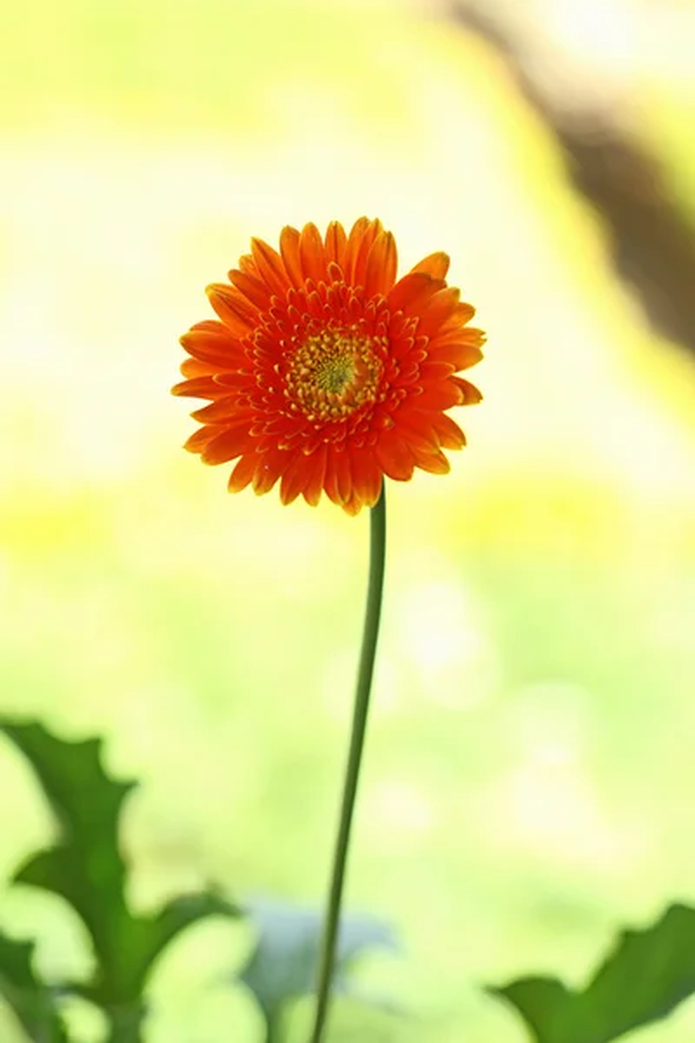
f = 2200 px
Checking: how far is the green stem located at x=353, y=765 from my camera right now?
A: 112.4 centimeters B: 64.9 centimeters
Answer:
B
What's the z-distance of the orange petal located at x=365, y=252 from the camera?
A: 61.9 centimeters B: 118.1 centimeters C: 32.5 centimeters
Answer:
A
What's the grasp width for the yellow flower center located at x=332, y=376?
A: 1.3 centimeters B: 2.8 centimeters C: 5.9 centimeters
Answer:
B
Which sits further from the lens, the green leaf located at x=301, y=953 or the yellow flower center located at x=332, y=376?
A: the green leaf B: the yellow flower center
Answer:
A
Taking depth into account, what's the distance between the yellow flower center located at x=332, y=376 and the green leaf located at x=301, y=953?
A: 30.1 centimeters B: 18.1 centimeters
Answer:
A
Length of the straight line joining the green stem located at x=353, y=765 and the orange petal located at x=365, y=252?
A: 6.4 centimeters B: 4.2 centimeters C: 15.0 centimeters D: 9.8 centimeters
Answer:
C
